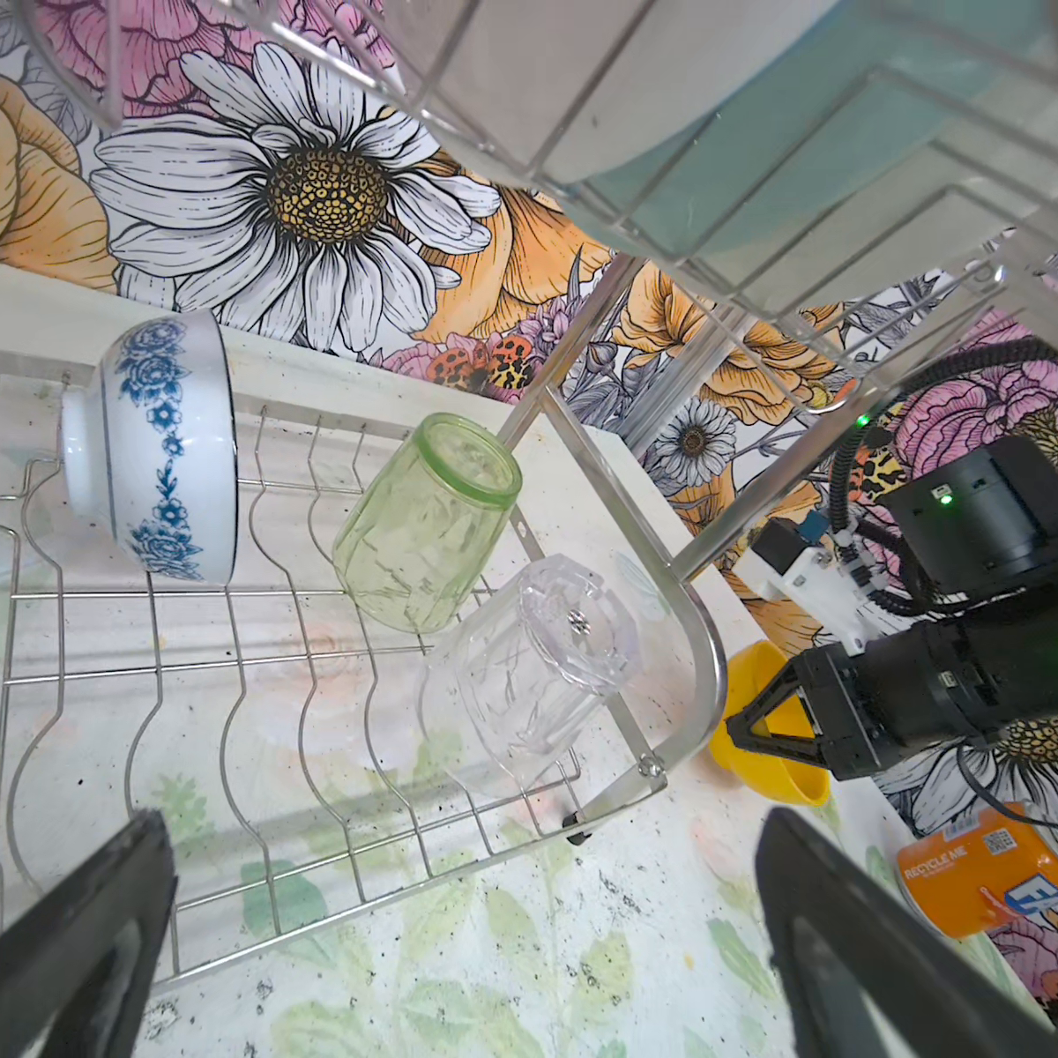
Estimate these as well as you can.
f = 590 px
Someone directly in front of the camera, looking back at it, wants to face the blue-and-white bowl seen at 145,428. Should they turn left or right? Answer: right
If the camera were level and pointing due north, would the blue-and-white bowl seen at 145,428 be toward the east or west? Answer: west
